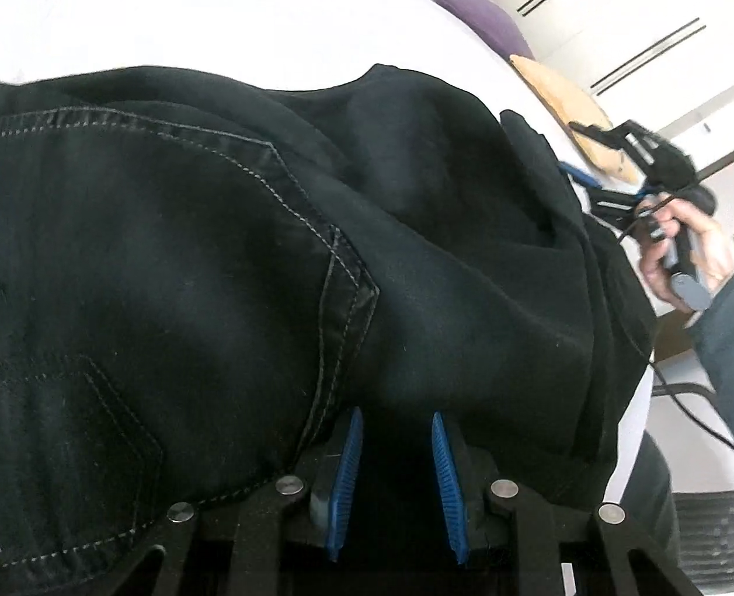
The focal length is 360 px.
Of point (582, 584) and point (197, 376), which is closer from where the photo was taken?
point (582, 584)

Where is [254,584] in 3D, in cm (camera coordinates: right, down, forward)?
(-2.1, 4.8, 4.5)

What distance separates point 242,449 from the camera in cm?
9.3

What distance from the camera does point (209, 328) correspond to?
9.8 cm

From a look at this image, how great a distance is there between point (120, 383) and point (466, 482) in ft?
0.315

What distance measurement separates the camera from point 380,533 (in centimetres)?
10.2

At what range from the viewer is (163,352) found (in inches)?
3.62

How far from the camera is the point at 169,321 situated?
0.095m

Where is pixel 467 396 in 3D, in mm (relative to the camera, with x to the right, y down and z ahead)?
(35, 34, 121)

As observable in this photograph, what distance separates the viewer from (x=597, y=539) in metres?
0.053

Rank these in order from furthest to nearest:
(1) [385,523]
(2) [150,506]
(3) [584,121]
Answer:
(3) [584,121] → (1) [385,523] → (2) [150,506]

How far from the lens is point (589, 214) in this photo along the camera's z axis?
0.290 meters

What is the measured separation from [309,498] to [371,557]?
0.048 metres

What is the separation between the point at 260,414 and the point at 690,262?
0.902 ft

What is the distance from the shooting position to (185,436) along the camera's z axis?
0.087m

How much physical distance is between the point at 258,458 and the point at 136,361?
0.149 ft

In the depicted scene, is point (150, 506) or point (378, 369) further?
point (378, 369)

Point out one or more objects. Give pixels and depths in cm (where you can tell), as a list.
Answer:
- tan cushion [570, 103]: 64.8 cm
- white bed [230, 14]
